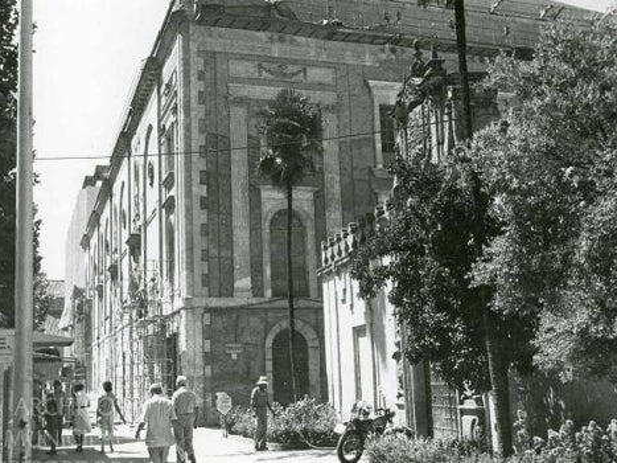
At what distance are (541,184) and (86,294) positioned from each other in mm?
64680

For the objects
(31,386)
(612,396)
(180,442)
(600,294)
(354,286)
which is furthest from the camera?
(354,286)

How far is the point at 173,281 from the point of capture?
32161 millimetres

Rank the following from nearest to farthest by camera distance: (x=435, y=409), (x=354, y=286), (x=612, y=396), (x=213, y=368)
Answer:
(x=612, y=396) < (x=435, y=409) < (x=354, y=286) < (x=213, y=368)

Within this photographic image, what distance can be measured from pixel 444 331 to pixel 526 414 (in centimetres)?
231

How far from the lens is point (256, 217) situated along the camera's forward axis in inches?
1214

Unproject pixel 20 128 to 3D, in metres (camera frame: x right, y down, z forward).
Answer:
(-3.68, -1.31, 10.82)

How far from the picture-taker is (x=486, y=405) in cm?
1481

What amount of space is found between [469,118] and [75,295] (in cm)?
7027

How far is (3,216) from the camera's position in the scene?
17.4 meters

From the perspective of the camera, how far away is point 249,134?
1231 inches

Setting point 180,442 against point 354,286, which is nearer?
point 180,442

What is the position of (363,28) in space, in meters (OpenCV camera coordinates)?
(2.16, -7.91, 33.43)

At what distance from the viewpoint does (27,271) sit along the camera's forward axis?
10.4m

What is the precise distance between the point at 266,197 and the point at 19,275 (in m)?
20.9

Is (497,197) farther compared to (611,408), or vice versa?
(611,408)

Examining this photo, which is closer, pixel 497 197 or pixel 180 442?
pixel 497 197

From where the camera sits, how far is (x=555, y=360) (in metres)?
8.73

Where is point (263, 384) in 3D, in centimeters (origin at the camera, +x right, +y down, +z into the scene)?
(-105, 355, 1987)

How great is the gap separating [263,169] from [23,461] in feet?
48.7

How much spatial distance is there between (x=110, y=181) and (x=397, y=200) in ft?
134

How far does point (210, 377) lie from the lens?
29.1m

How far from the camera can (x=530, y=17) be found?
129ft
